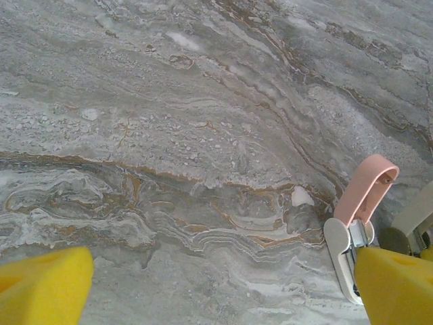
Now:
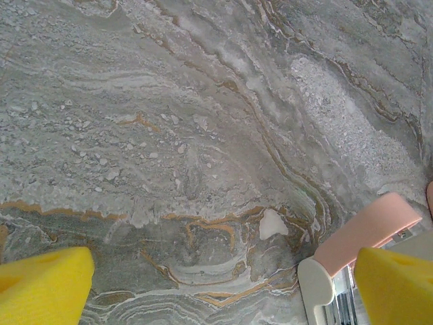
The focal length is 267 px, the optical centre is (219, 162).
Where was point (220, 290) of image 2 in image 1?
[265, 236]
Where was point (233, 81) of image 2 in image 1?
[267, 102]
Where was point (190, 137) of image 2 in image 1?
[240, 136]
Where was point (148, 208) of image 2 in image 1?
[215, 177]
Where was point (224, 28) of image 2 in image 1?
[258, 71]
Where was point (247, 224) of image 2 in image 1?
[282, 194]
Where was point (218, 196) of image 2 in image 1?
[260, 174]
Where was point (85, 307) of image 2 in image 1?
[180, 231]
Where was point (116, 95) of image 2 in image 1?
[194, 111]
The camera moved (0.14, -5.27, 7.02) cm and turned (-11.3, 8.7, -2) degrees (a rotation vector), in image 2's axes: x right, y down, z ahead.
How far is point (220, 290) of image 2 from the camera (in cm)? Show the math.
Same point in image 1: (265, 236)
Lens distortion: small
Corrected for the turn = (265, 236) rotated by (11.3, -8.7, 2) degrees = (221, 182)
Parallax in y = 182 - 290 = -108 px
Pixels from centre = 182 - 162 = 20 px
Depth = (focal length · move down - pixels from centre · move ahead) / parallax = (267 · (-5.27) - 20 · 7.02) / (-108) = (-1407.09 - 140.4) / (-108) = -1547.49 / (-108) = 14.3 cm
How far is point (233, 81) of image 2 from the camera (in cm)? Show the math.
Same point in image 1: (267, 102)
Lens distortion: small
Corrected for the turn = (267, 102) rotated by (11.3, -8.7, 2) degrees = (231, 46)
Parallax in y = 46 - 81 = -35 px
Pixels from centre = 46 - 162 = -116 px
Depth = (focal length · move down - pixels from centre · move ahead) / parallax = (267 · (-5.27) - (-116) · 7.02) / (-35) = (-1407.09 - (-814.32)) / (-35) = -592.77 / (-35) = 16.9 cm
